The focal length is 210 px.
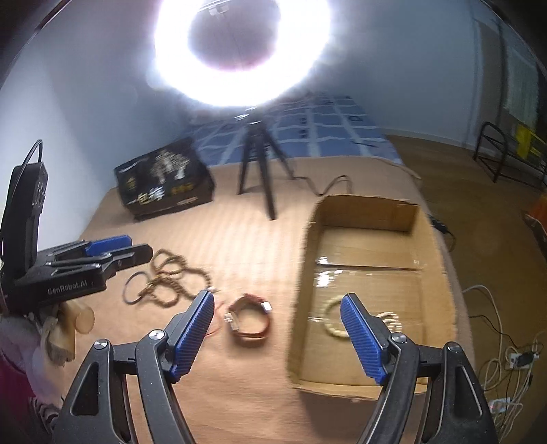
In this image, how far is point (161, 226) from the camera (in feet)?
1.42

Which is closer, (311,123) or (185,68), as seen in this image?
(185,68)

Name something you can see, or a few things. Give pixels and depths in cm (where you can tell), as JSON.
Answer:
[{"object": "power strip", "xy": [514, 360]}, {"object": "reddish-brown bracelet", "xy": [249, 319]}, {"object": "pale bead bracelet", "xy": [329, 316]}, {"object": "dark thin ring bangle", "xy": [131, 290]}, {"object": "long brown bead necklace", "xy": [171, 273]}, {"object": "shallow cardboard box", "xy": [305, 273], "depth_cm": 24.4}]

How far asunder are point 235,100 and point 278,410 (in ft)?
1.43

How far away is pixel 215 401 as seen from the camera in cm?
19.1

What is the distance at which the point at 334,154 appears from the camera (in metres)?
0.55

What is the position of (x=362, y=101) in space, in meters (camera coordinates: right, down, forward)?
(0.657, -1.019, 1.241)

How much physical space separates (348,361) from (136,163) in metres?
0.55

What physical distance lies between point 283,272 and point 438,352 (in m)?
0.26

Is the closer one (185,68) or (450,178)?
(185,68)

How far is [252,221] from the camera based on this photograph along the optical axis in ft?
1.30

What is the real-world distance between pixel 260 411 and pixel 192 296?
0.636 feet

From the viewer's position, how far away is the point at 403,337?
7.0 centimetres

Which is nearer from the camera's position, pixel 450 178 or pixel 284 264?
pixel 284 264

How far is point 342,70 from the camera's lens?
1085 mm

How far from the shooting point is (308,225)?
271 mm

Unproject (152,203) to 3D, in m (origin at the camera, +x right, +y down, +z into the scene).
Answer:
(-0.292, -0.080, 0.436)

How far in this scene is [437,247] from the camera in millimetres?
213
